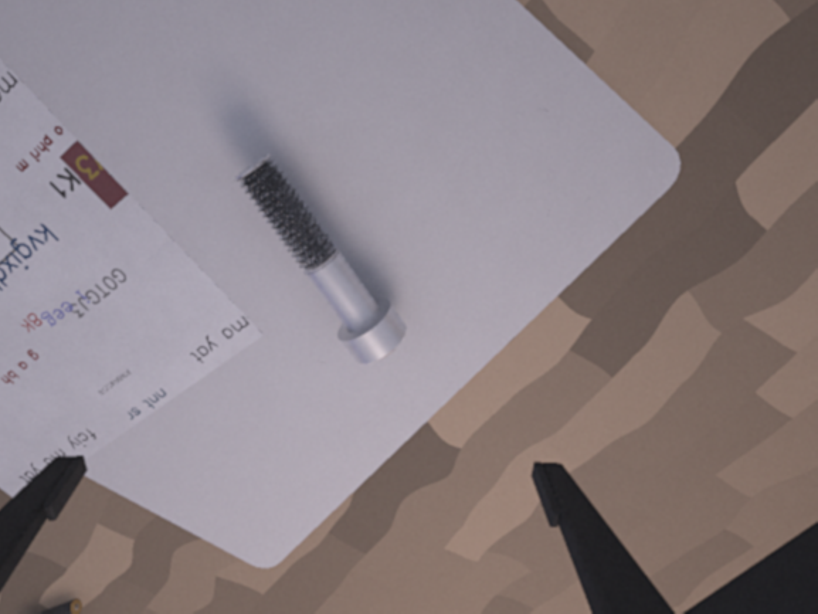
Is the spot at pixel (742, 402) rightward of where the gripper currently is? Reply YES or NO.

YES.

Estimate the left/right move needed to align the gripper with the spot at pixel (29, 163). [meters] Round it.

Left: 0.15 m.

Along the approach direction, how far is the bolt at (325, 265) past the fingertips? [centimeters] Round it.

12 cm.

